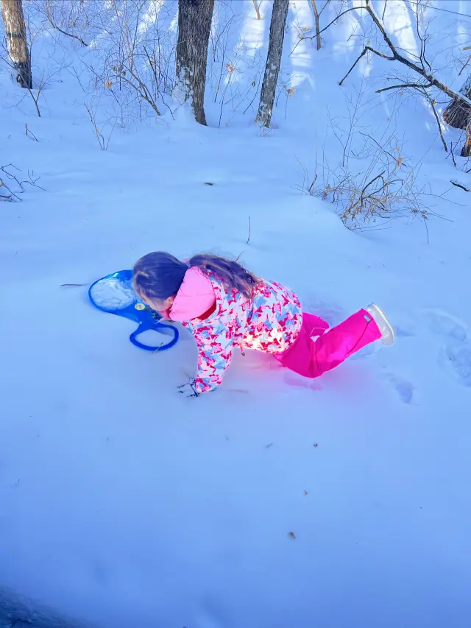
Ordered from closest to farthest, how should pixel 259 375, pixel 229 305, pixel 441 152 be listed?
pixel 229 305, pixel 259 375, pixel 441 152

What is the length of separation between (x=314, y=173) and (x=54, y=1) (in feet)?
21.5

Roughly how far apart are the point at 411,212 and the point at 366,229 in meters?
0.55

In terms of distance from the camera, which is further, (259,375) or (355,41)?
(355,41)

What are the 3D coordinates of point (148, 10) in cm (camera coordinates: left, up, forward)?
(155, 539, 700)

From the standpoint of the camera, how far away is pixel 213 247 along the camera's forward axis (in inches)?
96.7

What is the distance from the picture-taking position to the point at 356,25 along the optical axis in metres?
7.06

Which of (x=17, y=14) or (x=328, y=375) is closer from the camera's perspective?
(x=328, y=375)

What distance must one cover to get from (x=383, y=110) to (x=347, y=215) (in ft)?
11.0

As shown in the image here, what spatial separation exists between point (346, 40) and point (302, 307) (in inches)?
272

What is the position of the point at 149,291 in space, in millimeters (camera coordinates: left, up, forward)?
(296, 79, 1361)

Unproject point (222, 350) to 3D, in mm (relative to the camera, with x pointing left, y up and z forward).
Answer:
(51, -146, 1561)

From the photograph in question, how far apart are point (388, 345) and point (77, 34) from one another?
7736 mm

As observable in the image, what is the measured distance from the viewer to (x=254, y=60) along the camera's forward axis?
623 centimetres

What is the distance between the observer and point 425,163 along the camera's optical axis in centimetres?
416

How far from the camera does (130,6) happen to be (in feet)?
19.5

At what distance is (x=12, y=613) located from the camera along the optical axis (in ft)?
3.41

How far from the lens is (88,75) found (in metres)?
5.68

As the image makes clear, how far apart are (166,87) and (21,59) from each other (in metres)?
1.81

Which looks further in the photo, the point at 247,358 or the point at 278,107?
the point at 278,107

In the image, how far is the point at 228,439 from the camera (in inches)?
59.6

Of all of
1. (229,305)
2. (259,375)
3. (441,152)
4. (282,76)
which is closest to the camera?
(229,305)

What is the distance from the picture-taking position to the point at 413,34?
6.97 m
